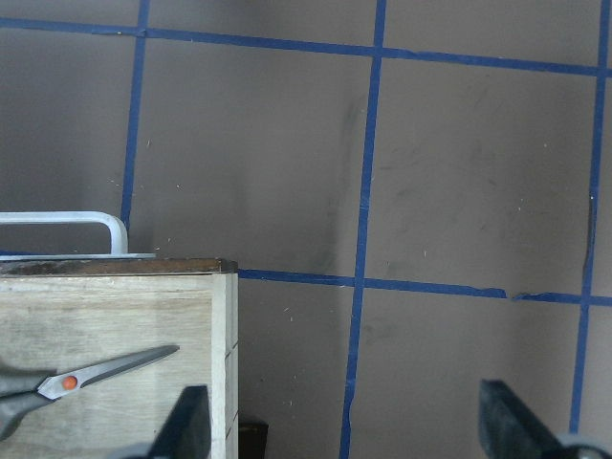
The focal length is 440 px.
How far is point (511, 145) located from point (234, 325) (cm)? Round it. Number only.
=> 33
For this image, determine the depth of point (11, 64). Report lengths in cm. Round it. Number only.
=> 45
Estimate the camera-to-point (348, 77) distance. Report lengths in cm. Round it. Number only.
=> 46
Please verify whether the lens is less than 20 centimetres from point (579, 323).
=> no
